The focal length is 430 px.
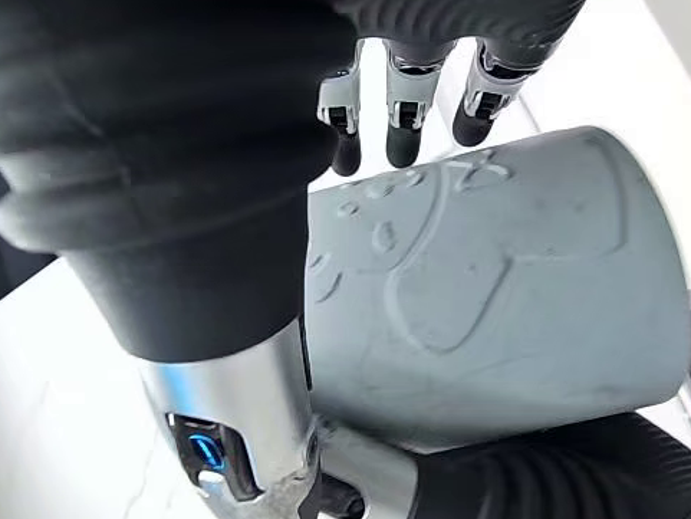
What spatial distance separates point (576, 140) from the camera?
0.357 feet

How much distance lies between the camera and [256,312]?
0.063 meters

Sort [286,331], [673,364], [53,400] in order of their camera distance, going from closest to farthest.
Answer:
[286,331] < [673,364] < [53,400]

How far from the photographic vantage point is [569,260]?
4.03 inches

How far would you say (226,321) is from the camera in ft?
0.201

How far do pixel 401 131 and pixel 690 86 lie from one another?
224 mm

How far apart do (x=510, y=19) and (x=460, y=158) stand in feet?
0.113

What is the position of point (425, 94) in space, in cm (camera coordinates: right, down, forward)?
(3.0, -6.2, 16.6)

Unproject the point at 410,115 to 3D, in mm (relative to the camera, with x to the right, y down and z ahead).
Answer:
(25, -56, 172)

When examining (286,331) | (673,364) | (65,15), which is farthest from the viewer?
(673,364)

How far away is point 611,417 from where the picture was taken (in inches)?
4.49

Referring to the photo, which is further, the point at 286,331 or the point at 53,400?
the point at 53,400

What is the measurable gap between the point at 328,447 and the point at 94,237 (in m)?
0.075

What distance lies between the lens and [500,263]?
10.6 centimetres

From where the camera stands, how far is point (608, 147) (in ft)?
0.345

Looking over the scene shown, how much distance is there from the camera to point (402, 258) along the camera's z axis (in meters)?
0.112

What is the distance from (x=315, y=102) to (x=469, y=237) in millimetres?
61

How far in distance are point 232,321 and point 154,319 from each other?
0.033 ft

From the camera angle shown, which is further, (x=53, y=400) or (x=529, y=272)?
(x=53, y=400)

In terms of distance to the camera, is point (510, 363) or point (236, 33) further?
point (510, 363)

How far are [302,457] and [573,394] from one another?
0.213 feet

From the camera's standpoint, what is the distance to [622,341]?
0.099 m

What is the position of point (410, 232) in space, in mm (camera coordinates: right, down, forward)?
(17, -7, 113)
